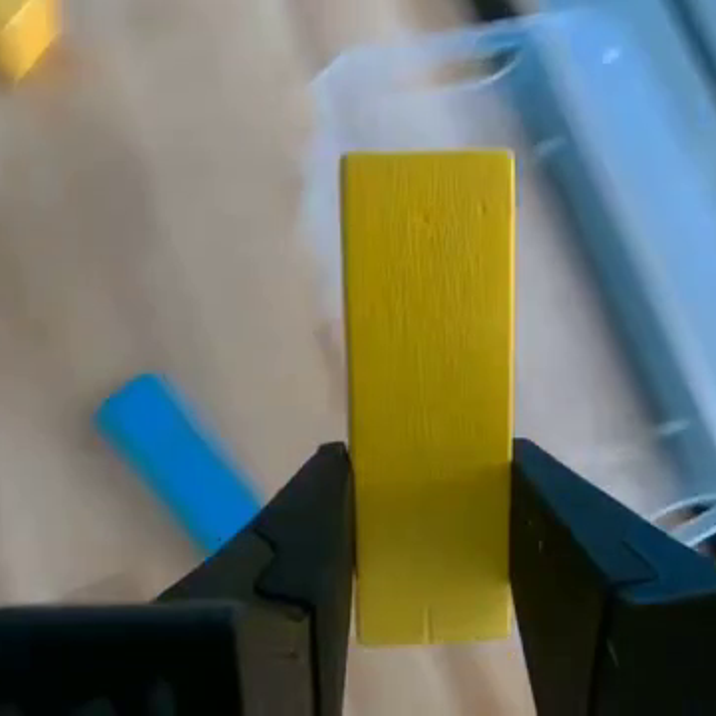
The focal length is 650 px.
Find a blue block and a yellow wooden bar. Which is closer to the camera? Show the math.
Blue block: pixel (146, 424), depth ≈ 23.7 cm
Yellow wooden bar: pixel (424, 199), depth ≈ 8.7 cm
Compare the depths: 8.7 < 23.7
Closer: yellow wooden bar
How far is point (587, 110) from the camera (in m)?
0.285
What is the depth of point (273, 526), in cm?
7.6
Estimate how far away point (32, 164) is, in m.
0.263
